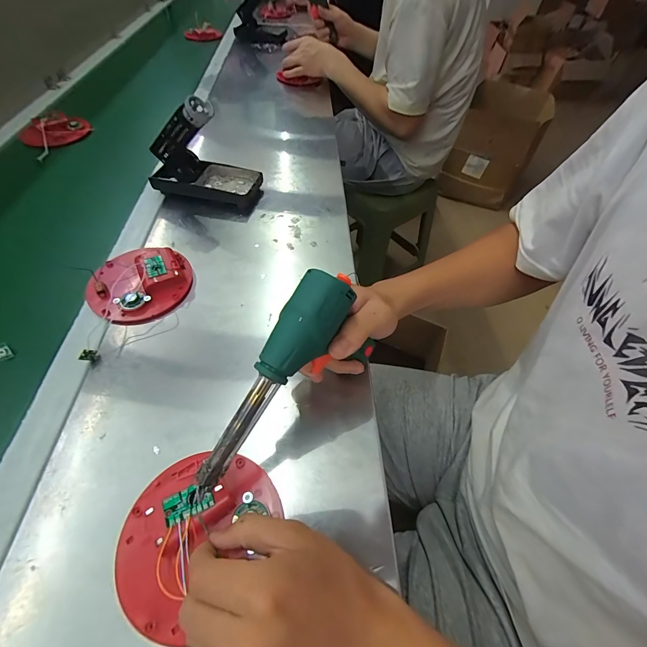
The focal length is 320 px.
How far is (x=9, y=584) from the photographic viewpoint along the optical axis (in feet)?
0.77

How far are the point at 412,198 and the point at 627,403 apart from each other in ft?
3.27

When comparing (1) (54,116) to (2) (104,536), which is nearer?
(2) (104,536)

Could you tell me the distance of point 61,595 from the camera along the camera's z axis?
234 millimetres

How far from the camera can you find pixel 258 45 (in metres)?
1.07

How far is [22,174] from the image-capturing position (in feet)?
2.01

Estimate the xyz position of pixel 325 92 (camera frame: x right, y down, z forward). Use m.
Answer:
(0.007, -0.636, 0.882)

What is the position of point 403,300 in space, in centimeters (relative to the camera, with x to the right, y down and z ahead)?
(8.3, -2.4, 33.2)

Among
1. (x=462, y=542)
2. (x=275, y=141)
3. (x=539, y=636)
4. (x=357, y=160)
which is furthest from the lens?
(x=275, y=141)

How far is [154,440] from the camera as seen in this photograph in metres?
0.30

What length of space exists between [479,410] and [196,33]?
149.4cm

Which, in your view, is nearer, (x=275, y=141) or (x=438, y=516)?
(x=438, y=516)

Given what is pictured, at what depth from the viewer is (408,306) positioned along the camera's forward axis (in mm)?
340

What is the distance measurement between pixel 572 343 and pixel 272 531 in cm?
26.6

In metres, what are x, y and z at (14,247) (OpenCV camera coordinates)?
(-0.666, -0.163, 0.692)

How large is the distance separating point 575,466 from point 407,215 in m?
1.00

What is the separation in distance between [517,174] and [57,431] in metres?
2.21

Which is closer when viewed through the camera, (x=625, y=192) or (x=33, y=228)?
(x=625, y=192)

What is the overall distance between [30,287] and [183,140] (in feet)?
1.91

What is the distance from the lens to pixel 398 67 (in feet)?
2.37

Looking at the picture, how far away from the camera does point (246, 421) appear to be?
0.23m

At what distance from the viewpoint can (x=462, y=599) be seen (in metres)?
0.34

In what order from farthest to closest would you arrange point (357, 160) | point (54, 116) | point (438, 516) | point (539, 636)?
point (357, 160), point (54, 116), point (438, 516), point (539, 636)
